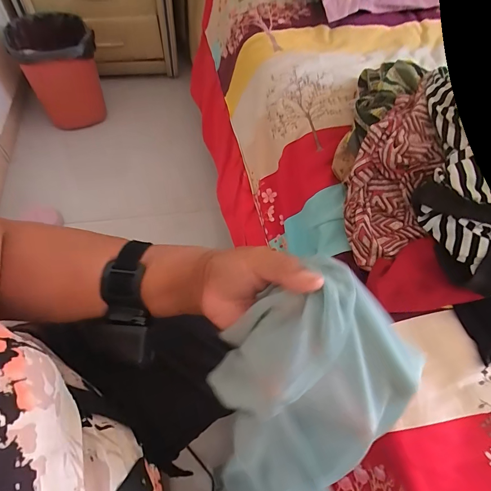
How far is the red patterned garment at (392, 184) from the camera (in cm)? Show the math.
Opposite edges: (418, 86), (372, 266)
Actual size ≈ 24.0 cm
Size in pixels = √((418 - 372)² + (266 - 86)²) = 186 px
Focal length ≈ 330 px
Depth = focal length · actual size / size in pixels = 330 · 24.0 / 186 = 42.6 cm
